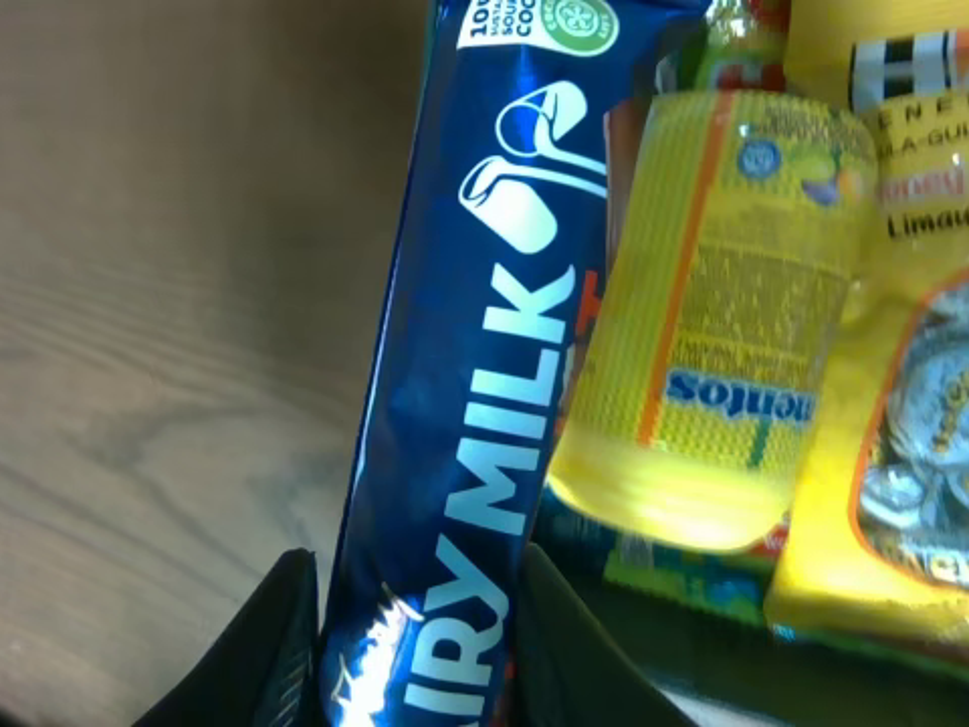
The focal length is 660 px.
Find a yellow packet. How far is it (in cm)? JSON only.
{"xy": [917, 558], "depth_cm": 13.7}
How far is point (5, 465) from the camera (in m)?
0.349
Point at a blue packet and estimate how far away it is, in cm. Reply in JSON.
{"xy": [535, 63], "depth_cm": 7.7}
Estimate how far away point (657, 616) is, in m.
0.167
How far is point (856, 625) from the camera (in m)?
0.151
